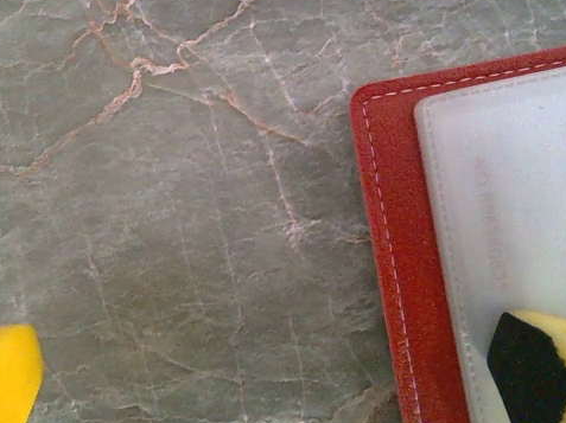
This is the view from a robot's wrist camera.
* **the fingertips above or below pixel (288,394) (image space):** above
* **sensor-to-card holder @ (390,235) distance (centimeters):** 9.9
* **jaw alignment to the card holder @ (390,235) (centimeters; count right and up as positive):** +2.6, +1.5
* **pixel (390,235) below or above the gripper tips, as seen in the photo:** above
